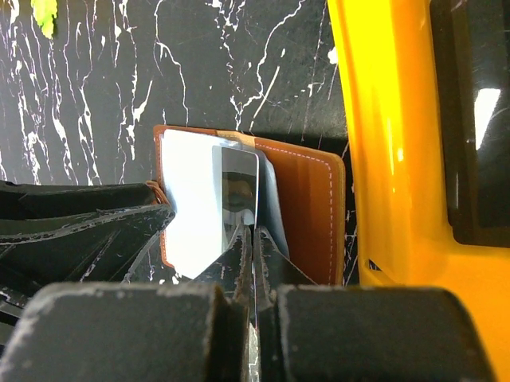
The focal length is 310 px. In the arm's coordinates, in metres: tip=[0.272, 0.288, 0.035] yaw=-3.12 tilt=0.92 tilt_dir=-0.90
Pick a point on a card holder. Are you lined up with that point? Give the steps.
Card holder: pixel (311, 175)
Spot straight below the gripper: (282, 223)
Gap right in the image: about 0.024 m
Gap up in the image: about 0.029 m
Image right, in the arm's axes = (cos(yaw), sin(yaw)) = (cos(-3.12), sin(-3.12)) = (-1.000, -0.022)
Image up, in the arm's axes = (-sin(yaw), cos(yaw)) = (0.022, -1.000)
Move = gap right * image right + gap up * image up = 0.024 * (-1.000, -0.022) + 0.029 * (0.022, -1.000) = (-0.023, -0.030) m
Target = tip + move = (0.272, 0.288) + (-0.023, -0.030) = (0.249, 0.258) m
Length of the move = sqrt((-0.023)^2 + (-0.030)^2) = 0.038 m
Lined up (within 0.02 m)? 0.038 >= 0.02, so no
